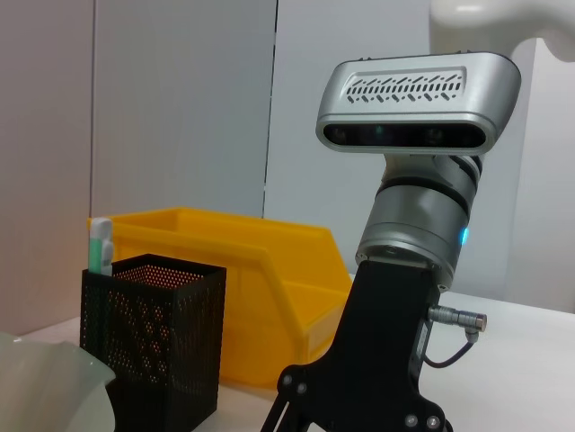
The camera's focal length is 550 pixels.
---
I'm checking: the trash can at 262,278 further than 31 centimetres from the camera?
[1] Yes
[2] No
1
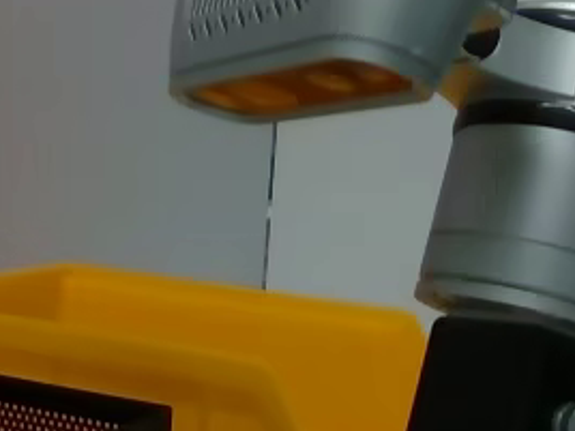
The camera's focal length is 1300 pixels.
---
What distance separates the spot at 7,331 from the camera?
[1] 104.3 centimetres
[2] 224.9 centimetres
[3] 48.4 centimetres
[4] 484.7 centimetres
3
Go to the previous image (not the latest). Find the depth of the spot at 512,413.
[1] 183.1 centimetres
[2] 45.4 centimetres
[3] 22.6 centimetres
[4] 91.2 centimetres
2
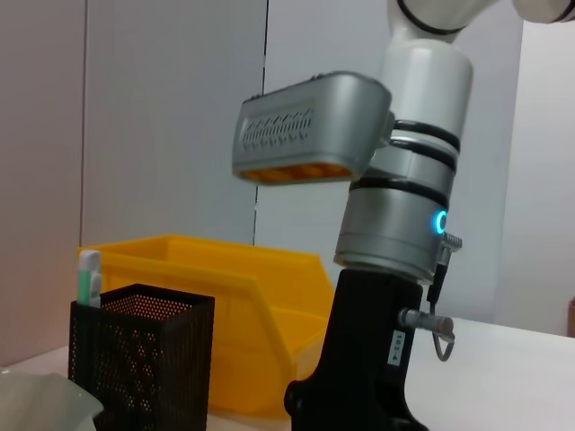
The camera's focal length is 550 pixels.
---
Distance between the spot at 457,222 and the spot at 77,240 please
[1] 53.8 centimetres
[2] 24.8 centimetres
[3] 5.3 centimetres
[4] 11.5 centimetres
1
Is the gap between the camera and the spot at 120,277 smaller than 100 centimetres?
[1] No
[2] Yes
2
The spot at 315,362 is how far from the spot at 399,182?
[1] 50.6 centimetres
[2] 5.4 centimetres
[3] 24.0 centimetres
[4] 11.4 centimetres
3
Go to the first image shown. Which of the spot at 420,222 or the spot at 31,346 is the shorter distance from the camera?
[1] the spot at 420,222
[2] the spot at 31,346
1
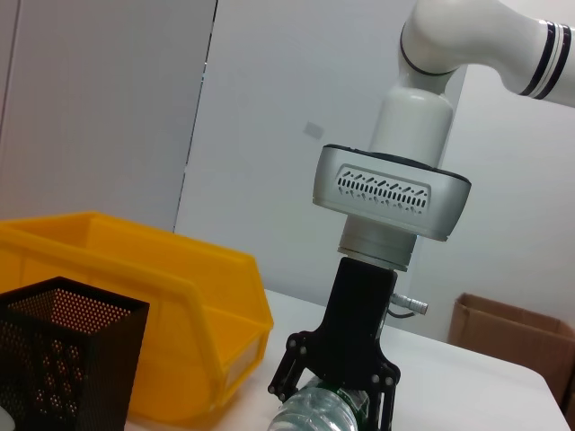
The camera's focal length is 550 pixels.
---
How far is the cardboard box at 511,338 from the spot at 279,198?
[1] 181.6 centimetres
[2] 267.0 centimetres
1
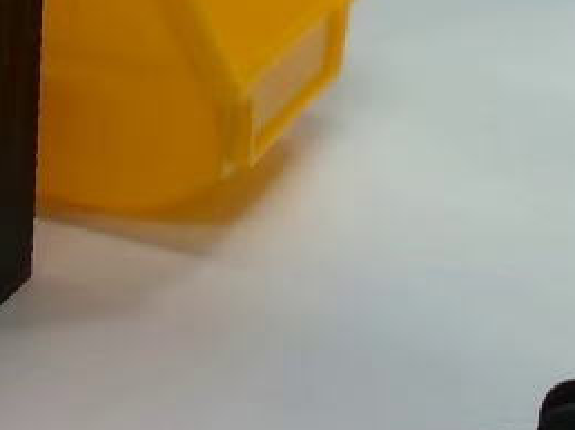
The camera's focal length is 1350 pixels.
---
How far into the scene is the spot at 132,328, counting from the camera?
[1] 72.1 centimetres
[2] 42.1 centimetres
2
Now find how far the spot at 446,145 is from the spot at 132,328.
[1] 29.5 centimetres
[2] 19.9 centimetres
2
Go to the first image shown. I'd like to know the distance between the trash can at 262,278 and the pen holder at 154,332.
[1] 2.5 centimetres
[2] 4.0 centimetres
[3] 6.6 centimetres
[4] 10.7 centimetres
4
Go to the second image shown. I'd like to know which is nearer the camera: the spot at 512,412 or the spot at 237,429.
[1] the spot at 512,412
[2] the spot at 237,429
1
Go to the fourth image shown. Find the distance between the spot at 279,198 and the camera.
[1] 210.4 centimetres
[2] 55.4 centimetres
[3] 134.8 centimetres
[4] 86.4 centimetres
4
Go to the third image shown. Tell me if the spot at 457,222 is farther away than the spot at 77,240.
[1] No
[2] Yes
2
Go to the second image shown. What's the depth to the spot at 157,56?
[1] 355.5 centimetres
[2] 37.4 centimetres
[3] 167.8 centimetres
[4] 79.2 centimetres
4
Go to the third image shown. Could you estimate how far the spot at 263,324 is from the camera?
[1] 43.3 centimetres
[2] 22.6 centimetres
1
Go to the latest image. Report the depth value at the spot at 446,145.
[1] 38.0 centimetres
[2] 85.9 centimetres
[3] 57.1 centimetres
3
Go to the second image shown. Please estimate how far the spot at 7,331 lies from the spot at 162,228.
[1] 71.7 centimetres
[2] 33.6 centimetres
2
